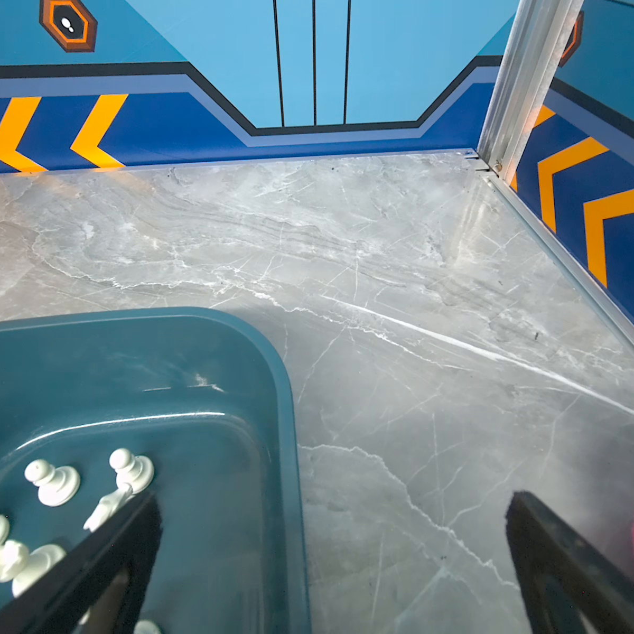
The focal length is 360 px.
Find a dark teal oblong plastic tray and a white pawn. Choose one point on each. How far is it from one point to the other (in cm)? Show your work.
Dark teal oblong plastic tray: pixel (169, 384), depth ≈ 18.0 cm
White pawn: pixel (56, 483), depth ≈ 16.1 cm
Difference in the image plane ≈ 5.7 cm
Depth difference = 18.0 − 16.1 = 1.9 cm
Distance = √(difference in the image plane² + depth difference²) = √(5.7² + 1.9²) = 6.0 cm
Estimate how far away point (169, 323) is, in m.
0.155
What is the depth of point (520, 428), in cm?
19.5
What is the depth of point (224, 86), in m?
0.377
